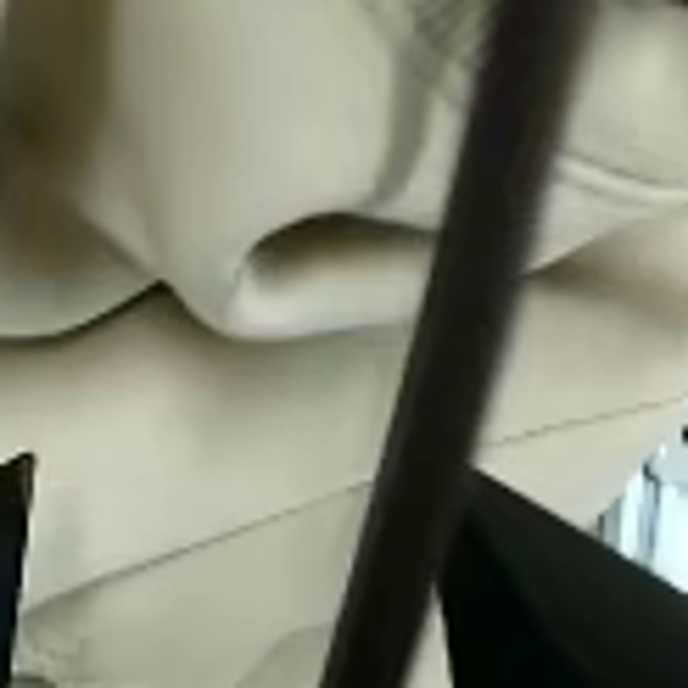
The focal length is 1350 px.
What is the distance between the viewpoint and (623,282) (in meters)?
0.260

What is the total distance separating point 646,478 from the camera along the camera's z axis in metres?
0.381

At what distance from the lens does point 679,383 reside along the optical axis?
0.270 meters

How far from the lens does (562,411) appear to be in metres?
0.266

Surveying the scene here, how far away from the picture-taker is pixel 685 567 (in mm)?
395

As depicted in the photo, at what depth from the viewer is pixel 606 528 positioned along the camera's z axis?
37.7 centimetres

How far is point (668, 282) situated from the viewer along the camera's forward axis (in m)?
0.262
